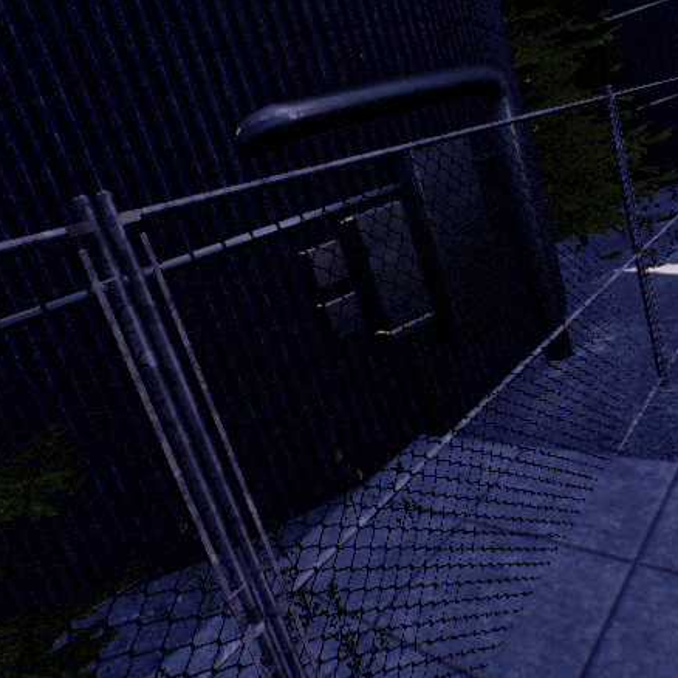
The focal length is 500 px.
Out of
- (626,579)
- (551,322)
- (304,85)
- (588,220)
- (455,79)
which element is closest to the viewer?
(626,579)

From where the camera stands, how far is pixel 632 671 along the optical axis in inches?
109

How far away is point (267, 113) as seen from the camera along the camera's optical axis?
4488 millimetres

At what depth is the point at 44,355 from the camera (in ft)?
14.3

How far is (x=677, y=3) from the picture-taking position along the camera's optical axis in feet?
60.5

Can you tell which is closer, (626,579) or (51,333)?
(626,579)

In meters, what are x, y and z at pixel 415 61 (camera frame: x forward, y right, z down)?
(5.98, 0.86, -3.27)

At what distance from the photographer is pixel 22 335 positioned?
4280 millimetres

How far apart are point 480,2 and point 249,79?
14.9 feet

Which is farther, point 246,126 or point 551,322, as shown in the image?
point 551,322

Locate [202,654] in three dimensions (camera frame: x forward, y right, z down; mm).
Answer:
(3619, -1050, 2375)

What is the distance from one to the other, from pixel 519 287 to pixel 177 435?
6.62m

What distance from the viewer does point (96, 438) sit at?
4.58 metres

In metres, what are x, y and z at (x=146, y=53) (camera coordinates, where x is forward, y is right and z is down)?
(4.33, -1.76, -2.58)

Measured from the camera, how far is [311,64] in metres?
5.10

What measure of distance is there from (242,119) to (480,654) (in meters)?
4.70

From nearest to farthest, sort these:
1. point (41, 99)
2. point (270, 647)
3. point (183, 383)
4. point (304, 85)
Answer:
point (183, 383)
point (270, 647)
point (41, 99)
point (304, 85)

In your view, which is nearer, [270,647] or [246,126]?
[270,647]

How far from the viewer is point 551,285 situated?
23.2ft

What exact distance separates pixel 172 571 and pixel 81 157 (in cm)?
416

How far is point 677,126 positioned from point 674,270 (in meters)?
12.8

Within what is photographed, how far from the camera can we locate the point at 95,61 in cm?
418

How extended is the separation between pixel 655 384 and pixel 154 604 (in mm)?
5539
